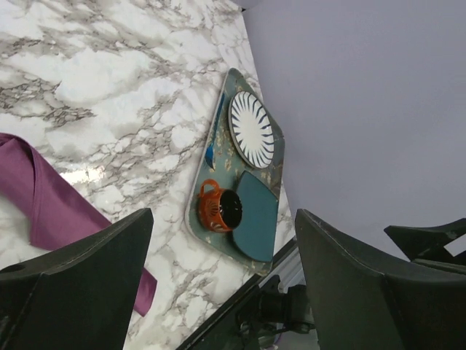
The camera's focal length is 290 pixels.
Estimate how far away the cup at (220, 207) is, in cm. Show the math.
True size ≈ 7.9 cm
Opposite edges: (220, 188), (220, 232)
Size in pixels = 232 − 188 = 44 px
Distance from the camera = focal length × true size ÷ size in pixels = 290 × 7.9 ÷ 44 = 52.1 cm
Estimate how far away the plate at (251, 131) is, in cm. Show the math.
True size ≈ 19.4 cm
Opposite edges: (238, 93), (263, 167)
Size in pixels = √((263 − 238)² + (167 − 93)²) = 78 px
Distance from the camera = focal length × true size ÷ size in pixels = 290 × 19.4 ÷ 78 = 72.1 cm
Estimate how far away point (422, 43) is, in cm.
65.7
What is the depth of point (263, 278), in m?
0.687
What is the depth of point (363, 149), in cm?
76.6
